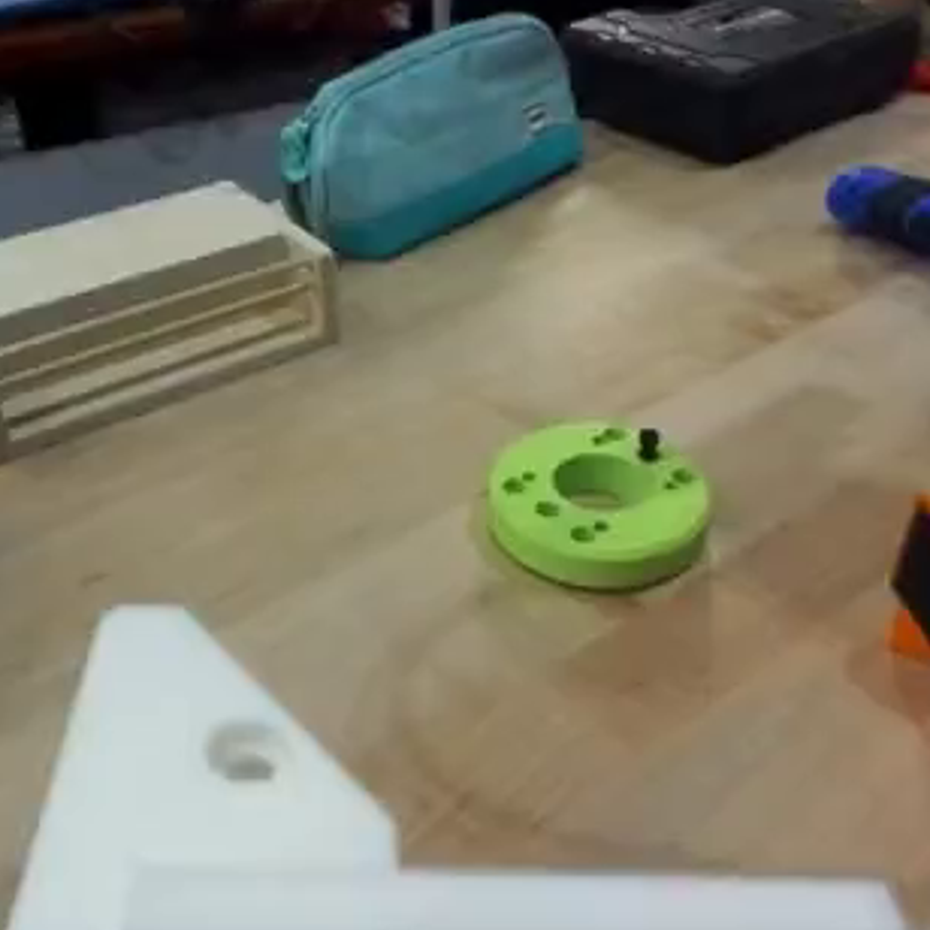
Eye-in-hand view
I'm wondering whether the teal pouch is less wide than 2 inches.
A) No
B) Yes
Answer: A) No
how far away is the teal pouch from the camera in this shot
A) 52.9 inches
B) 111.0 inches
C) 233.0 inches
D) 25.2 inches
Answer: D) 25.2 inches
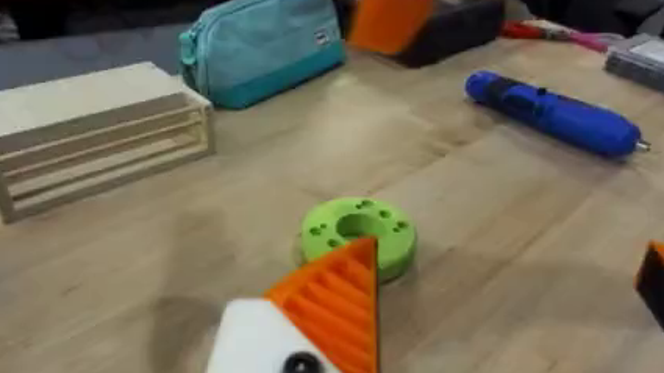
I'm wondering whether the screwdriver at 581,124 is less wide than 1 inch.
A) Yes
B) No
Answer: B) No
how far away is the black screw at 300,367 from the camera in this shot
A) 11.4 inches
B) 2.6 inches
C) 23.9 inches
D) 5.5 inches
Answer: D) 5.5 inches
